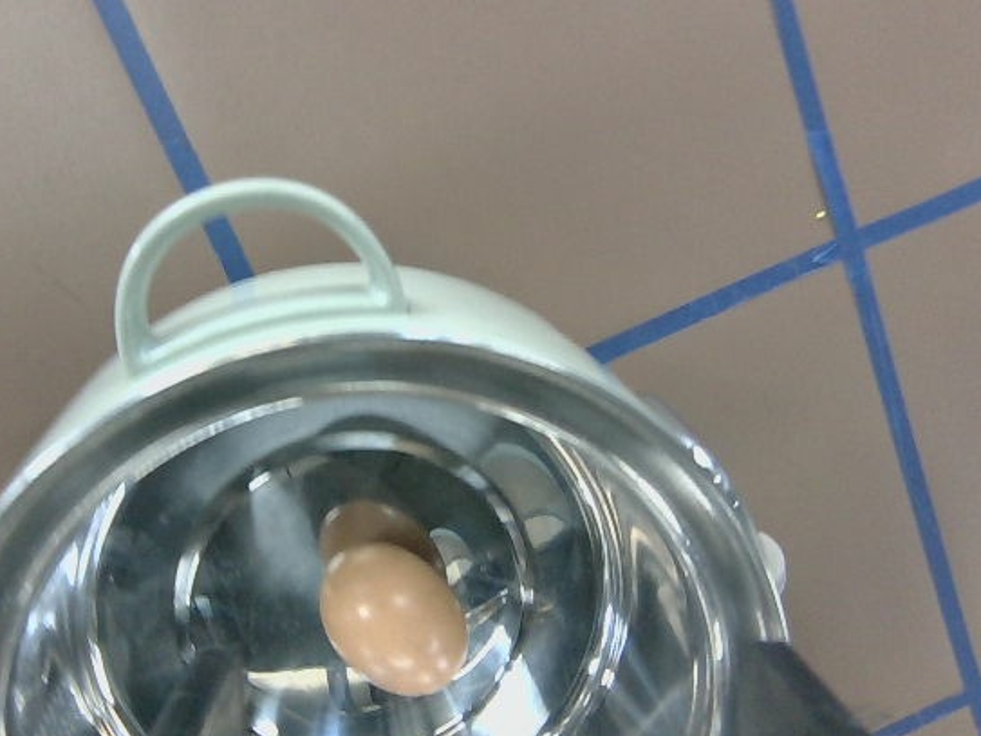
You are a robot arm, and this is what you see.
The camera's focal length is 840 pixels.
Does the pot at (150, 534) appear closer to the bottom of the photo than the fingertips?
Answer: No.
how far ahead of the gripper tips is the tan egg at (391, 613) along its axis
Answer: 10.1 centimetres.
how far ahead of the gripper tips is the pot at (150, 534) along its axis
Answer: 12.9 centimetres.
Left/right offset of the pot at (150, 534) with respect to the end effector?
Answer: Left: 10.7 centimetres.
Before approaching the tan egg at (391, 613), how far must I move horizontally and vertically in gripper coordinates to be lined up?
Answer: Left: 2.2 centimetres / down: 3.2 centimetres.
